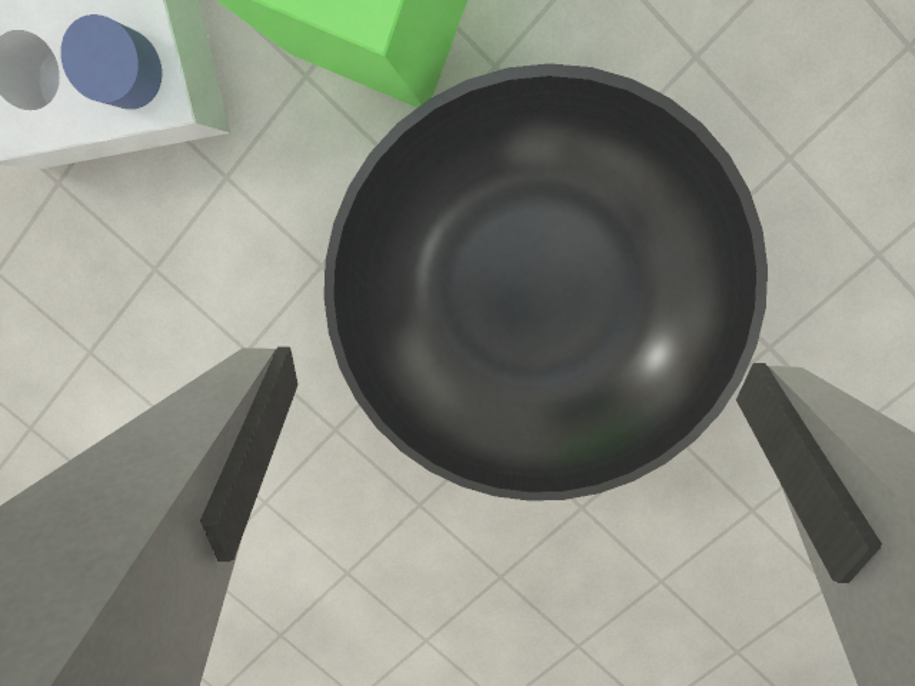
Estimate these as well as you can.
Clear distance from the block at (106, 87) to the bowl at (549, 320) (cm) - 5 cm
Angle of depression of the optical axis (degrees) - 76°
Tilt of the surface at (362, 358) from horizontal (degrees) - 61°
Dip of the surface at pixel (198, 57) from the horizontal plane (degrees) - 90°
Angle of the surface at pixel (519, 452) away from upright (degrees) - 39°
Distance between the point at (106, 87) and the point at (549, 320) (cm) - 15 cm
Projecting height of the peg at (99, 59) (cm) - 1 cm
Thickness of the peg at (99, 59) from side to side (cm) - 2 cm
